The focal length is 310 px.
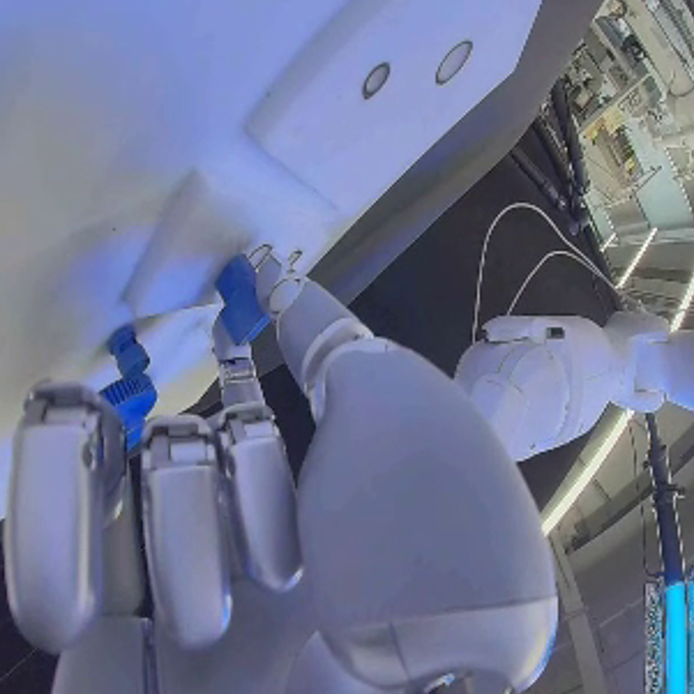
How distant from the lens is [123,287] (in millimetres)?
92

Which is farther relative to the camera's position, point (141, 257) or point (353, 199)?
point (353, 199)

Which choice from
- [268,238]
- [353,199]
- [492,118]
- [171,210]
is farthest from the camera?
[492,118]

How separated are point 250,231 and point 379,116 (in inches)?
2.68

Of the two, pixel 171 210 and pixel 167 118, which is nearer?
pixel 167 118

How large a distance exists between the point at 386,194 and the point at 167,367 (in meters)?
0.190

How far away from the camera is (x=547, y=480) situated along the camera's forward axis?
1.116 m

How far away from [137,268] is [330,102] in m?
0.080

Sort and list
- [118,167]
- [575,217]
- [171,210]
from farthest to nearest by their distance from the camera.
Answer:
[575,217]
[171,210]
[118,167]

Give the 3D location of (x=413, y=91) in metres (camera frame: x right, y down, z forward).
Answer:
(0.031, -0.091, 0.121)

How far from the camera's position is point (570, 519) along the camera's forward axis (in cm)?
268.9

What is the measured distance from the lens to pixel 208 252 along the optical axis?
111 mm

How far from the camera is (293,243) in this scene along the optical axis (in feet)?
0.548

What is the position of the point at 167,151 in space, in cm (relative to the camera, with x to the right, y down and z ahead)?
(-4.6, -4.3, 6.8)

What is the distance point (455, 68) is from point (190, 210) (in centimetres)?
12.9

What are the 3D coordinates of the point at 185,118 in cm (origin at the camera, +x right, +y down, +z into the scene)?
(-3.9, -4.8, 6.5)

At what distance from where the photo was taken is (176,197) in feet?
0.272

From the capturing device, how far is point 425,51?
0.100 m

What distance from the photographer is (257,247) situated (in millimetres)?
138

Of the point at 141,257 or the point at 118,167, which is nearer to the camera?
the point at 118,167

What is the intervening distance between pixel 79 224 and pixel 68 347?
0.160 ft

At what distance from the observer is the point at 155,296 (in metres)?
0.102

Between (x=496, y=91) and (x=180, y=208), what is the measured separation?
243 mm
